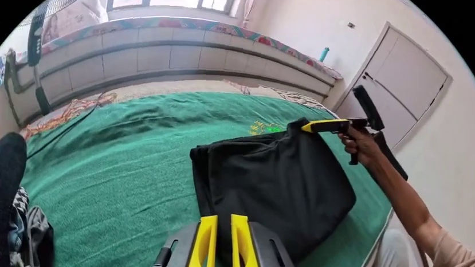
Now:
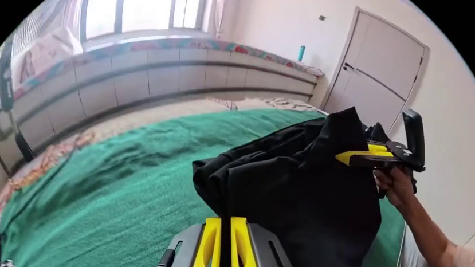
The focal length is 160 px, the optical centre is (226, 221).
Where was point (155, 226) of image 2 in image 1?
[165, 170]
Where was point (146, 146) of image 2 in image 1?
[164, 110]
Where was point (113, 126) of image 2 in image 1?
[134, 91]
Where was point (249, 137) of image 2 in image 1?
[255, 118]
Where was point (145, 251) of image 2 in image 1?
[154, 185]
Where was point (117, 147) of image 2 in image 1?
[138, 107]
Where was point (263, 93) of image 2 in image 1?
[278, 85]
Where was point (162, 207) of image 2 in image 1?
[173, 157]
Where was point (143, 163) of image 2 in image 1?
[160, 123]
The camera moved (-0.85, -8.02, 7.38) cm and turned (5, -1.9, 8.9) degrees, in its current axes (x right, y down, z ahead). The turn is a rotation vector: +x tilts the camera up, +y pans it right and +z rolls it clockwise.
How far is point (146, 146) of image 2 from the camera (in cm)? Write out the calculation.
Match in image 1: (164, 110)
Lens distortion: too large to triangulate
Estimated depth: about 43.5 cm
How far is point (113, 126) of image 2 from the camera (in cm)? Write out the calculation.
Match in image 1: (134, 91)
Lens distortion: too large to triangulate
Estimated depth: about 54.4 cm
